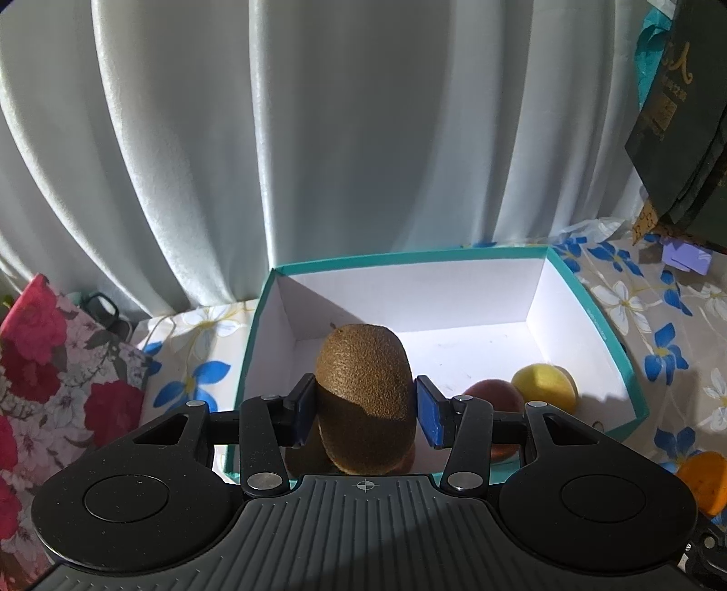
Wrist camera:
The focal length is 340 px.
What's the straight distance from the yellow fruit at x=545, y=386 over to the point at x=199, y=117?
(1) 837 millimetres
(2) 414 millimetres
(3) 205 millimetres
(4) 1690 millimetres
2
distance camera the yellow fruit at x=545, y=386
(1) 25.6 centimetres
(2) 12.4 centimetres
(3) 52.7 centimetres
1
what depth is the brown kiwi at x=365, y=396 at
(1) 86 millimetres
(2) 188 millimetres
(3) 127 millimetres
3
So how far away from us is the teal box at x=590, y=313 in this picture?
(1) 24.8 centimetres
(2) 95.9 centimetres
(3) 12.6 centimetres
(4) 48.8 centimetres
1
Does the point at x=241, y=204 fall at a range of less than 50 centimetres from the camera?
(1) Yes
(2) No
1
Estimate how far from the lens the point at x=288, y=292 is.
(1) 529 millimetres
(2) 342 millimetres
2
